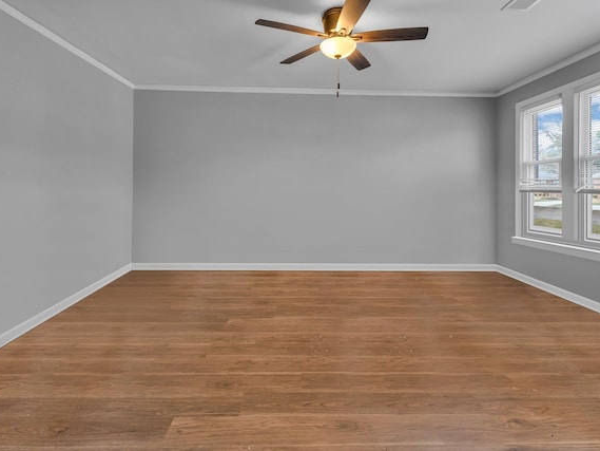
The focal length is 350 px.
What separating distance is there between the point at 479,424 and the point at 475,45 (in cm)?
317

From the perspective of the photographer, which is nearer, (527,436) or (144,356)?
(527,436)

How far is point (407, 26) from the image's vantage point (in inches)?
115

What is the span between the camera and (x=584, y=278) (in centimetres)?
339

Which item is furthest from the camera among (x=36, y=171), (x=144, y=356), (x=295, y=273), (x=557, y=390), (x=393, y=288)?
(x=295, y=273)

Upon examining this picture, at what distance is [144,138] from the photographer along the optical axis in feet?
15.8

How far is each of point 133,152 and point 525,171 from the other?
5.14 metres

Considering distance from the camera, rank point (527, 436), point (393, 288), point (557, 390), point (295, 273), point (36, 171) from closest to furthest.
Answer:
point (527, 436), point (557, 390), point (36, 171), point (393, 288), point (295, 273)

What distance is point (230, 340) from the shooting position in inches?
103

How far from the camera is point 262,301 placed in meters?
3.55

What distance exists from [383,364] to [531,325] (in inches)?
60.5

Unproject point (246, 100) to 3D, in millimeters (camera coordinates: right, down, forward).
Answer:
(-733, -1703, 4830)

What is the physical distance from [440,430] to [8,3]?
3.89m

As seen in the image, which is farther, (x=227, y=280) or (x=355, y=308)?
(x=227, y=280)

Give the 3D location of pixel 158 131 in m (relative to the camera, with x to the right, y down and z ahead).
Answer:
(-1.92, -1.27, 4.81)

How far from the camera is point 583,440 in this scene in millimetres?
1536

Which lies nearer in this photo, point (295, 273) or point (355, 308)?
point (355, 308)

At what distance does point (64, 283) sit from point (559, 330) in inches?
171

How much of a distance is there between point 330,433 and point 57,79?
3.56 metres

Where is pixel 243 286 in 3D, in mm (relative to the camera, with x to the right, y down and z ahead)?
(-659, 710, 4098)

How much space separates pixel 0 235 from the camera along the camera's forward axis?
100 inches

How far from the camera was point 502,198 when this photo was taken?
479 cm

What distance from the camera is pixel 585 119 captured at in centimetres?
345
